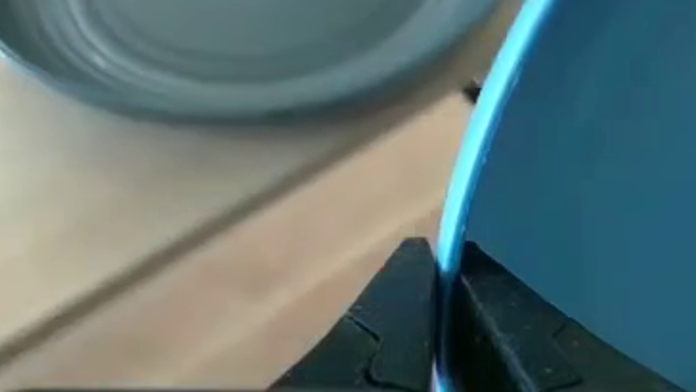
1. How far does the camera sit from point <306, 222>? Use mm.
The depth is 354 millimeters.
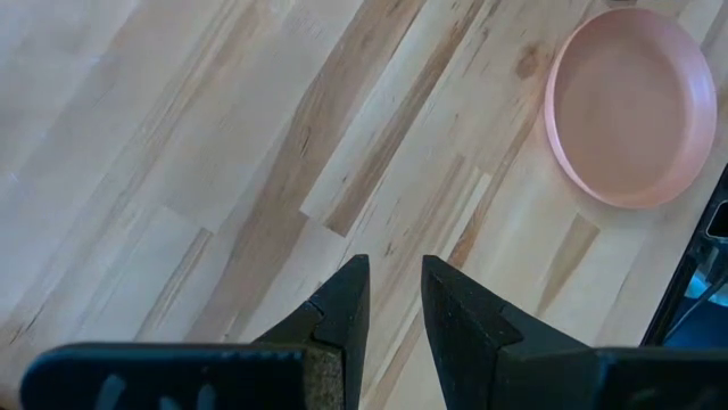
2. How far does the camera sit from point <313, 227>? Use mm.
The depth is 298 millimeters.
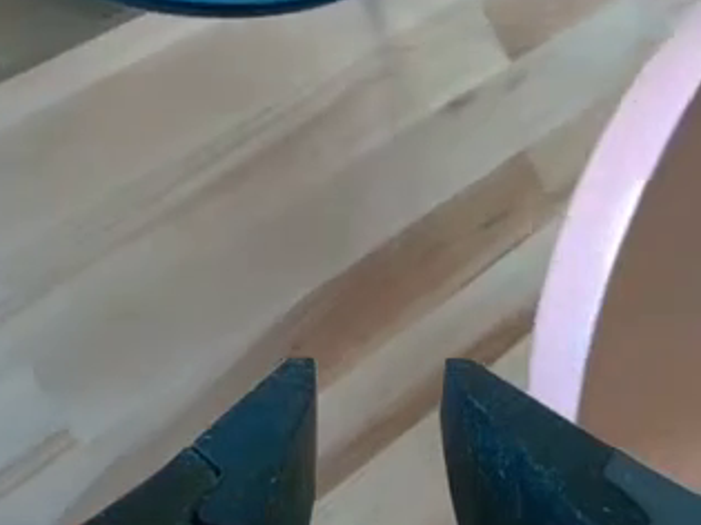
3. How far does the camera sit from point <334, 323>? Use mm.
The depth is 362 millimeters.
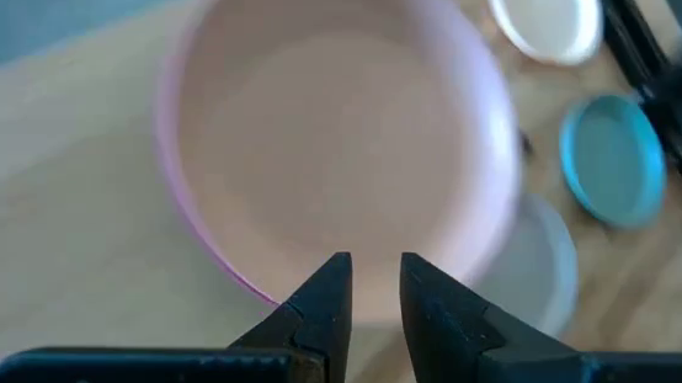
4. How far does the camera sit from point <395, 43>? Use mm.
The depth is 251 millimeters.
